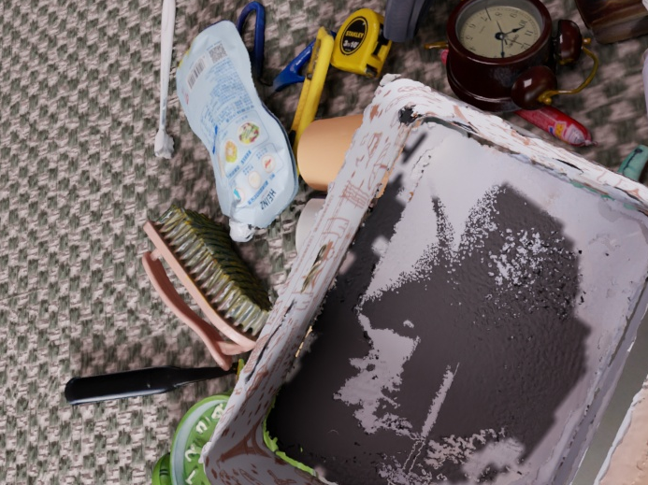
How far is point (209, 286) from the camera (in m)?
0.706
